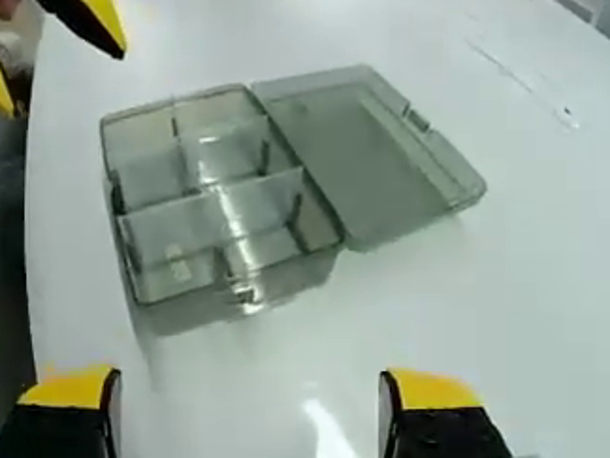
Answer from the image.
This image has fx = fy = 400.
- depth of the white table near (545,285): 266 millimetres
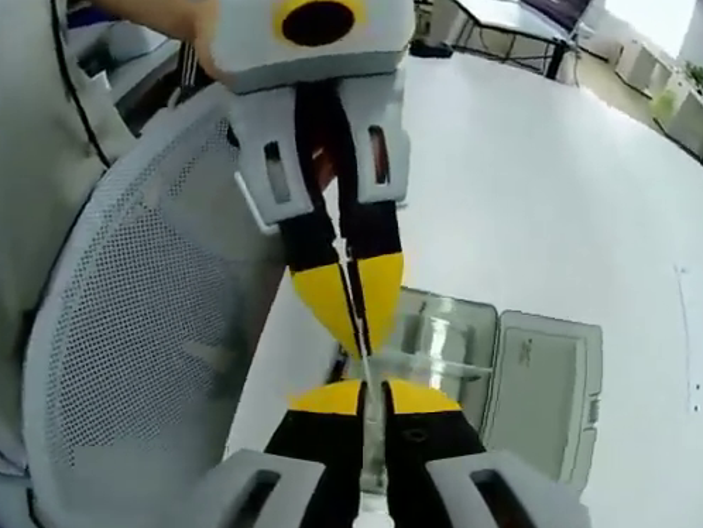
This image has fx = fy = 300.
- depth of the fixture near (446,335): 255 millimetres
